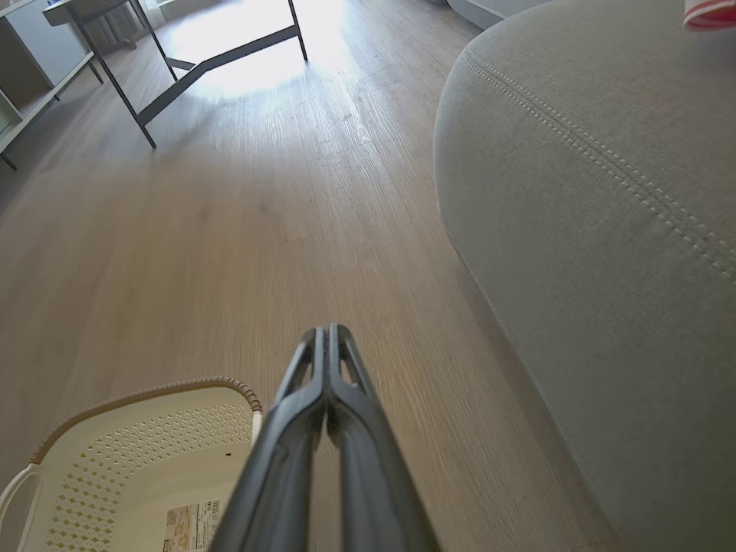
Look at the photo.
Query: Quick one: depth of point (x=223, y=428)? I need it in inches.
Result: ~16.1 inches
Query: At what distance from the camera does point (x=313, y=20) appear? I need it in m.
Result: ~1.729 meters
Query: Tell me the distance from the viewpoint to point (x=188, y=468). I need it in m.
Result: ~0.463 meters
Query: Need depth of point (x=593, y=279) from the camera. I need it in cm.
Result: ~25.6 centimeters
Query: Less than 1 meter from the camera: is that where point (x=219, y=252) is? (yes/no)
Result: yes
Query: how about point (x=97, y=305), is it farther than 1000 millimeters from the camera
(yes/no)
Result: no
